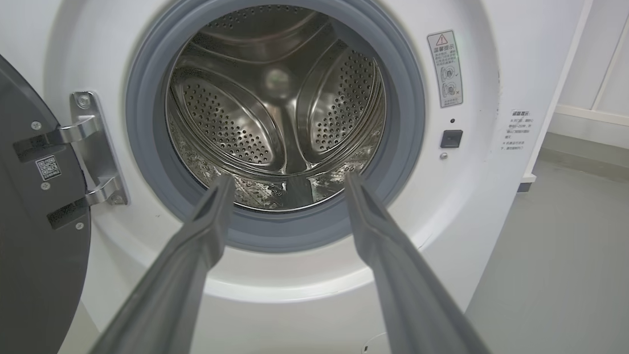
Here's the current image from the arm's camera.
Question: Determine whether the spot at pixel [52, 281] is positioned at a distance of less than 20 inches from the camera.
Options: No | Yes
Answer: Yes

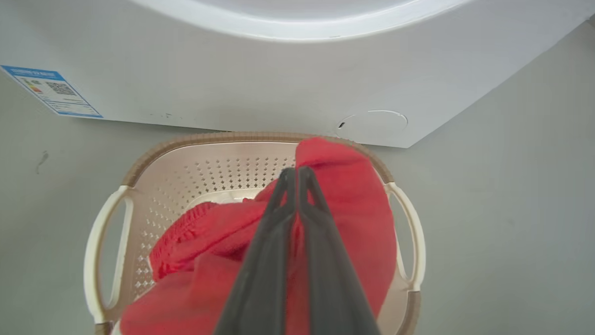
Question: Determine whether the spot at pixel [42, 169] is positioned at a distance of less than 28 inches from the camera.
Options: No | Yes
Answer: Yes

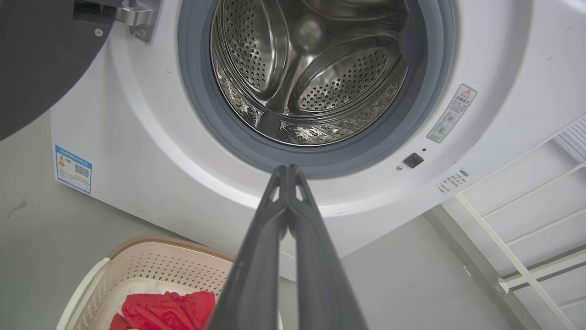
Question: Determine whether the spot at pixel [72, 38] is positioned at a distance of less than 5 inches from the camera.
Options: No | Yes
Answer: No

